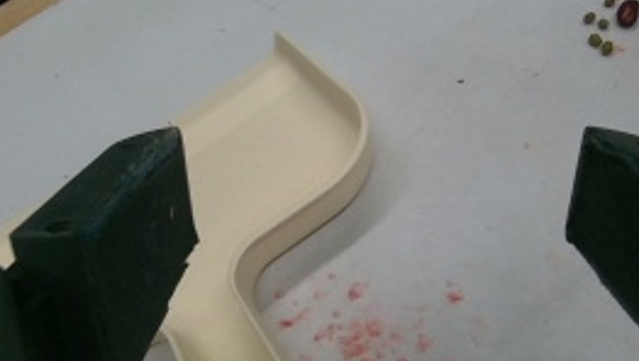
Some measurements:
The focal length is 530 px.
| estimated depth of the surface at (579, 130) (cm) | 18.8 |
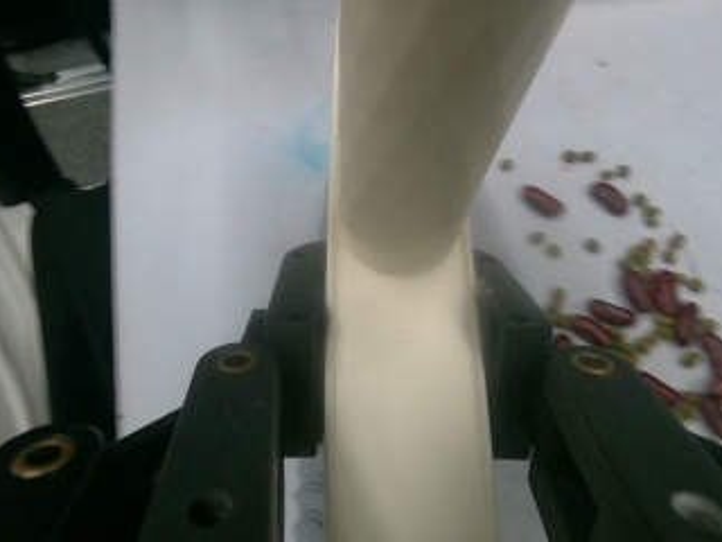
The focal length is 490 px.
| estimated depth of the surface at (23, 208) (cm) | 28.1 |
